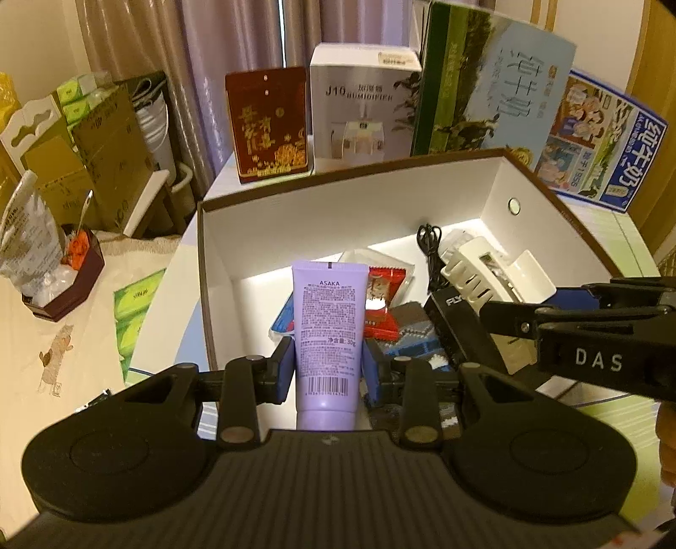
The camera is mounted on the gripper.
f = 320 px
Q: I want to know how far the open white box at (270, 236) is from the purple tube at (329, 333). [cm] Round it. Digits only.
A: 18
Q: distance camera the purple tube at (329, 333)
[cm] Round it. Digits only.
A: 15
Q: What is the depth value of the open white box at (270, 236) in cm? Round it. Digits only.
A: 30
Q: Depth estimate for the spot at pixel (127, 192), please. [cm] Round it. Digits only.
A: 90
Q: So how far away from us is the spot at pixel (519, 320) in this picture in cm? Round it. Digits only.
A: 14
Q: Tell me the distance from the viewpoint to the spot at pixel (298, 200). [cm] Round it. Digits only.
A: 28
Q: What's the distance from my viewpoint to the spot at pixel (451, 161) in cm? Round it. Digits only.
A: 30
